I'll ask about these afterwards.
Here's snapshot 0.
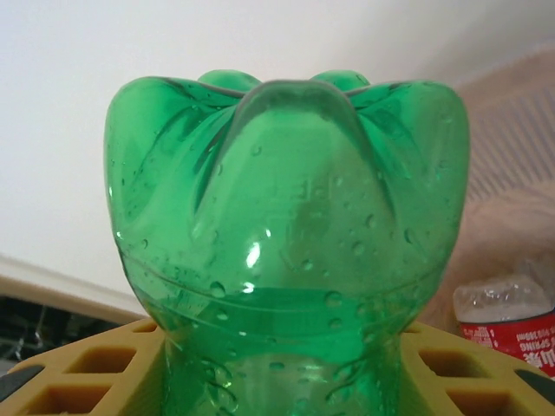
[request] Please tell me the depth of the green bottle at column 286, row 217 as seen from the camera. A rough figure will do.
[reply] 61 millimeters
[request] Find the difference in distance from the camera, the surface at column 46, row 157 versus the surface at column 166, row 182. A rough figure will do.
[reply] 381 millimeters
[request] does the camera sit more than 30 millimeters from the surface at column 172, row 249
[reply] yes
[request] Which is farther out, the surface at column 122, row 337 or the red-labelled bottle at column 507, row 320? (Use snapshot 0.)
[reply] the red-labelled bottle at column 507, row 320
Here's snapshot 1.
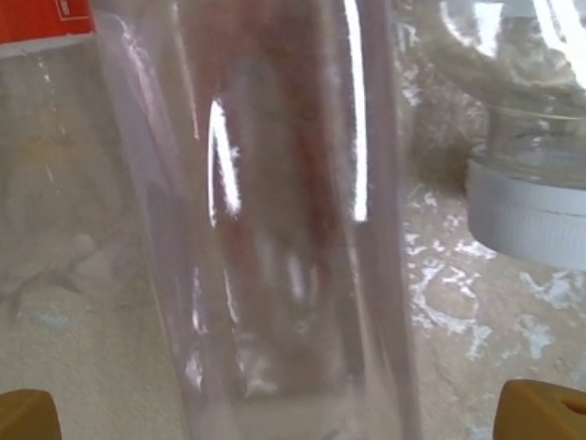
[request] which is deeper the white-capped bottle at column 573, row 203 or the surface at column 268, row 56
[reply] the surface at column 268, row 56
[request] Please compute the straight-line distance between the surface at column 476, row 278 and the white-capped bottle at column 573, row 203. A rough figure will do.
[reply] 52 millimeters
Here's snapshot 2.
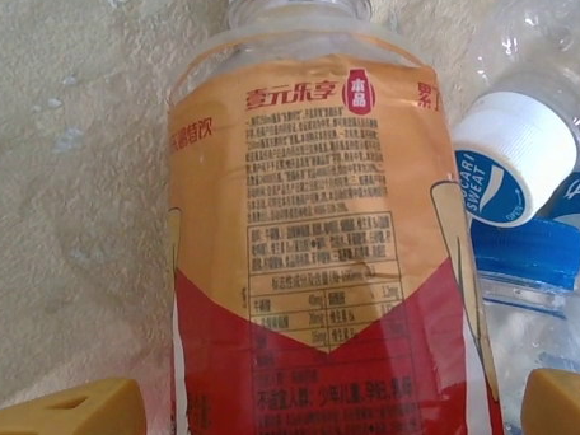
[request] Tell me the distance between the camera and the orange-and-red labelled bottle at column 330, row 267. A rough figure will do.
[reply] 74 millimeters
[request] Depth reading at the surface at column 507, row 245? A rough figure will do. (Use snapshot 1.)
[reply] 117 millimeters
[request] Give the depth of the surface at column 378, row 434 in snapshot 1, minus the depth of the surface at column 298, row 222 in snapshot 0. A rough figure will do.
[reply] 107 millimeters
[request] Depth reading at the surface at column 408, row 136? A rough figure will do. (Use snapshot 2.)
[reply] 82 millimeters
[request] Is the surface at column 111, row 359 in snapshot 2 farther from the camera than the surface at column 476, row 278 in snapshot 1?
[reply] no
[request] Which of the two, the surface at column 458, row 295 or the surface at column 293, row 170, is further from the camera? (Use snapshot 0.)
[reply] the surface at column 458, row 295
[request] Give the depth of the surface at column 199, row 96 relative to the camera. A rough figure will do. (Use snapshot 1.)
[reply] 135 millimeters
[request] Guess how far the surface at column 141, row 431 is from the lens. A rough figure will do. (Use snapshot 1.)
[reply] 164 millimeters
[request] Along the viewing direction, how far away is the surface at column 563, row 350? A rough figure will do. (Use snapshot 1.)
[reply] 165 millimeters
